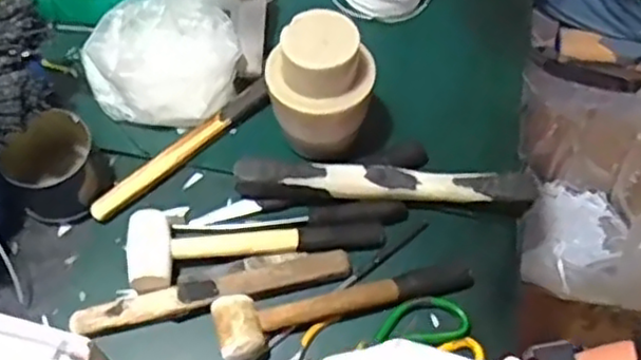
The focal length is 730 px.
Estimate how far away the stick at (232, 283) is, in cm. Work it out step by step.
Edge pixels: (68, 325), (350, 260)
Physical span ≈ 29.3 cm
Apparent span = √((350 − 68)² + (325 − 260)²) = 289 px
Distance = focal length × physical span / apparent span = 730 × 29.3 / 289 = 74.0 cm
